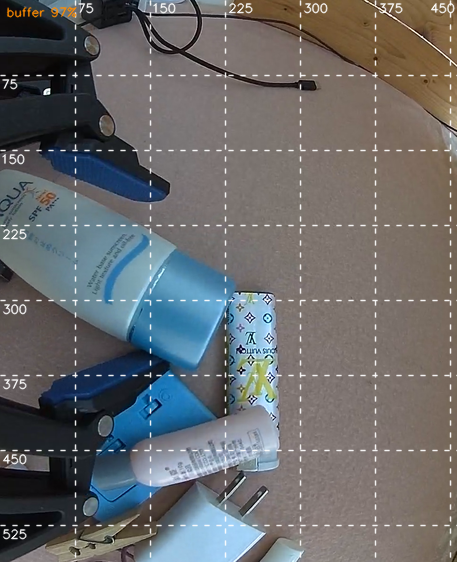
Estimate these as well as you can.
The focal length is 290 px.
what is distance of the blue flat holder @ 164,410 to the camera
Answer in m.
0.111

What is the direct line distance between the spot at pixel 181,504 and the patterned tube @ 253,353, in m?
0.073

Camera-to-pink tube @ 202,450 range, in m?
0.091

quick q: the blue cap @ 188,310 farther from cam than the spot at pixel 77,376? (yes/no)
Yes.

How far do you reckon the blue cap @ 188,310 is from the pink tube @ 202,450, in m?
0.051

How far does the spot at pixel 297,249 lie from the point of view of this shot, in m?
0.158

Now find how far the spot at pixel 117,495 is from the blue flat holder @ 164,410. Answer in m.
0.048

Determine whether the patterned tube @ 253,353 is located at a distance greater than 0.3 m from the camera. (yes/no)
No.

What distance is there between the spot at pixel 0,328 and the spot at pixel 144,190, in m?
0.097

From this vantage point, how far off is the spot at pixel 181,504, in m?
0.092

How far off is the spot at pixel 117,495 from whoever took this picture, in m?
0.094

